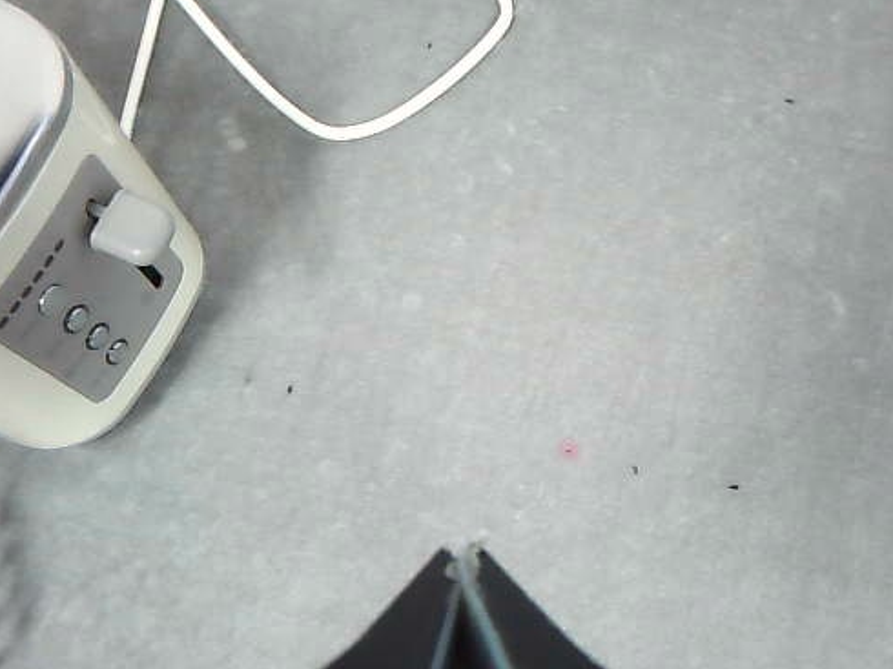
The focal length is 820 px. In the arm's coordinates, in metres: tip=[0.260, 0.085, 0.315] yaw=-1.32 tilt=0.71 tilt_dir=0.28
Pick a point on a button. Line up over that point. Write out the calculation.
Button: at (99, 334)
Spot straight below the gripper: (485, 652)
Error right in the picture ≈ -0.175 m
Error up in the picture ≈ 0.132 m
Picture right, in the arm's axes = (cos(yaw), sin(yaw)) = (cos(-1.32), sin(-1.32)) = (0.248, -0.969)
Picture up, in the arm's axes = (-sin(yaw), cos(yaw)) = (0.969, 0.248)
Move = error right * picture right + error up * picture up = -0.175 * (0.248, -0.969) + 0.132 * (0.969, 0.248) = (0.085, 0.202) m
Goal = tip + move = (0.260, 0.085) + (0.085, 0.202) = (0.345, 0.287) m
Distance to move = sqrt(0.085^2 + 0.202^2) = 0.219 m
Lined up before the move (within 0.02 m)? 0.219 >= 0.02, so no
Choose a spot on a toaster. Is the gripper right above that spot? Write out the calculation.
Toaster: at (42, 257)
Spot straight below the gripper: (485, 652)
Error right in the picture ≈ -0.170 m
Error up in the picture ≈ 0.139 m
Picture right, in the arm's axes = (cos(yaw), sin(yaw)) = (cos(-1.32), sin(-1.32)) = (0.248, -0.969)
Picture up, in the arm's axes = (-sin(yaw), cos(yaw)) = (0.969, 0.248)
Move = error right * picture right + error up * picture up = -0.170 * (0.248, -0.969) + 0.139 * (0.969, 0.248) = (0.093, 0.199) m
Goal = tip + move = (0.260, 0.085) + (0.093, 0.199) = (0.353, 0.284) m
Distance to move = sqrt(0.093^2 + 0.199^2) = 0.220 m
Lined up (within 0.02 m)? 0.220 >= 0.02, so no
